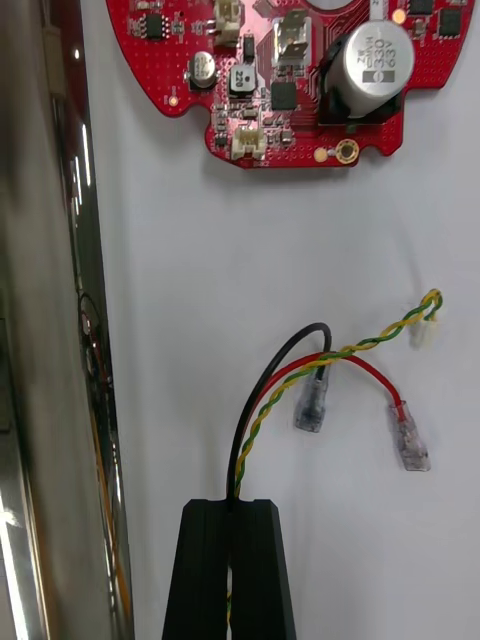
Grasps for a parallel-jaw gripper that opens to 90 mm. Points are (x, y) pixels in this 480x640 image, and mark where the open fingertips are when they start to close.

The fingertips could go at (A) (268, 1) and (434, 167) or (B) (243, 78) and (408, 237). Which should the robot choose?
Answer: A

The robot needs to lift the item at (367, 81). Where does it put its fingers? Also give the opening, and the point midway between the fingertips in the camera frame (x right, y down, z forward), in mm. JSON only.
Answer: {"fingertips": [[350, 166], [374, 1]], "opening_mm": 38, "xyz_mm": [32, -57, 95]}

